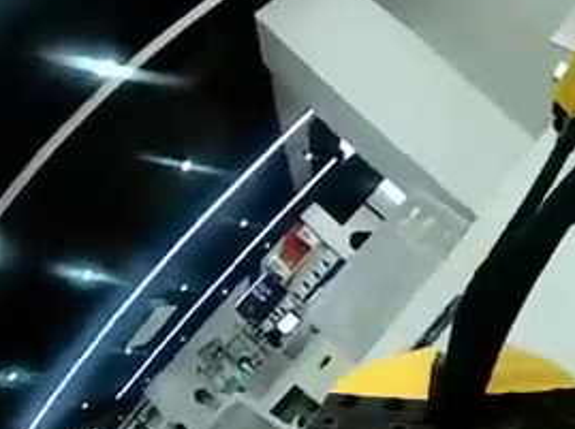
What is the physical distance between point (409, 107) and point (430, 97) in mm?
165

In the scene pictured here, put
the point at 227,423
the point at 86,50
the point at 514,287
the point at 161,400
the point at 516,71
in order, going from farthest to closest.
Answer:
the point at 161,400 > the point at 516,71 > the point at 86,50 > the point at 227,423 > the point at 514,287

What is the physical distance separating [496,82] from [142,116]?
307.7cm

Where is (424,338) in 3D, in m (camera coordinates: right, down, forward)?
(0.186, 0.185, 0.624)

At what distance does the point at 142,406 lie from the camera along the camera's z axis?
5.278 m

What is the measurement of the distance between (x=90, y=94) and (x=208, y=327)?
361.7cm

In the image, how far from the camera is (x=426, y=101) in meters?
2.752

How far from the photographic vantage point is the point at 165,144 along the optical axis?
403.1 centimetres

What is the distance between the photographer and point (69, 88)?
263.0cm

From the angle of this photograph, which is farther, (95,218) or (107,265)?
(107,265)

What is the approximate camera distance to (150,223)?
478.5cm

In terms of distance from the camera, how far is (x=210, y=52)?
3.453m

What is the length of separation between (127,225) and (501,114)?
3.671m

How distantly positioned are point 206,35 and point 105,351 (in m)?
4.488

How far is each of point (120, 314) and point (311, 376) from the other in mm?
3704

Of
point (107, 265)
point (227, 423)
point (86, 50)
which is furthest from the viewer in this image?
point (107, 265)

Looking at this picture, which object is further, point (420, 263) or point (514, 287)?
point (420, 263)

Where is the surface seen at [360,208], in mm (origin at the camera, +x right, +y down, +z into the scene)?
(636, -58, 3935)

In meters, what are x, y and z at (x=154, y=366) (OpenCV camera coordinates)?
(-1.910, 2.028, 5.699)

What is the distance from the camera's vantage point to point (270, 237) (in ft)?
18.319

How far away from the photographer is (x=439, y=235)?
1087 mm

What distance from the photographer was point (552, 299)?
34.5cm

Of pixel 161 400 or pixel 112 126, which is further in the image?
pixel 161 400
